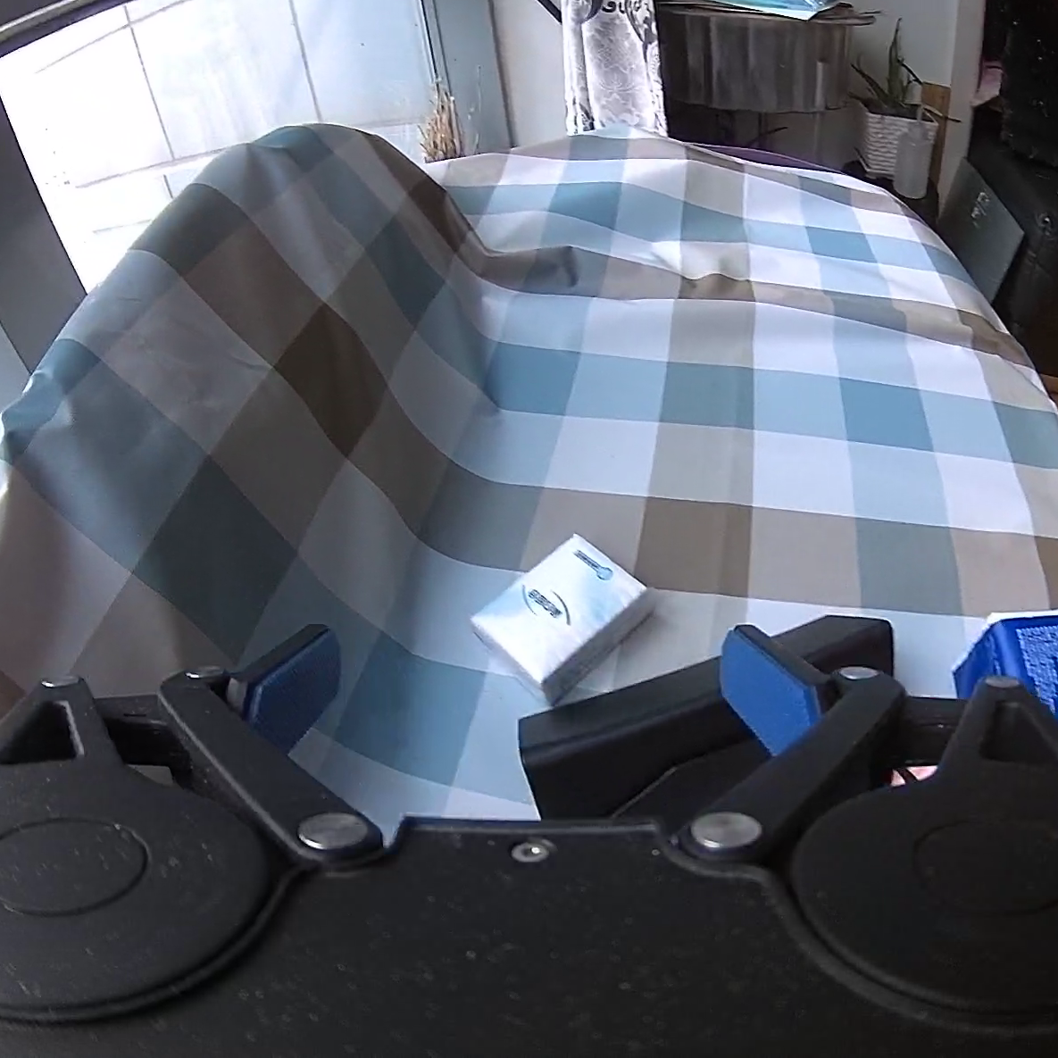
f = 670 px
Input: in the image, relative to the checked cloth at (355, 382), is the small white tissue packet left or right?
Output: right
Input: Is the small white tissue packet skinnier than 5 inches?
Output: yes
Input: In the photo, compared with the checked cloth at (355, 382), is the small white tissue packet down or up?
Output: down
